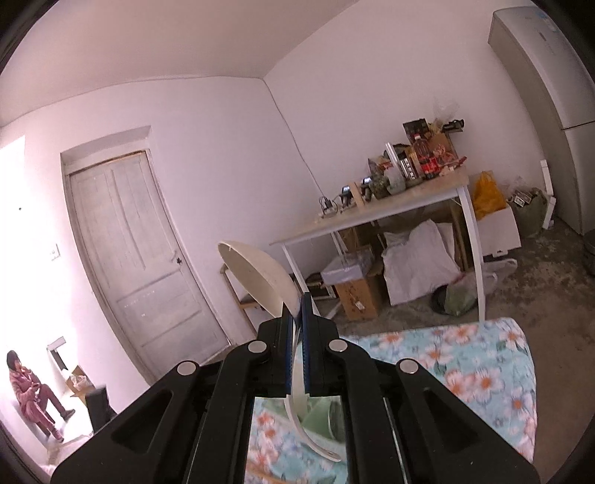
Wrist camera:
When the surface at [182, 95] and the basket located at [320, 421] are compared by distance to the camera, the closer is the basket located at [320, 421].
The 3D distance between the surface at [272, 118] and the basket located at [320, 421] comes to 2.9 meters.
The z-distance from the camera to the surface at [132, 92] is 1.4 meters.
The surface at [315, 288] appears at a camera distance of 2.1 meters.
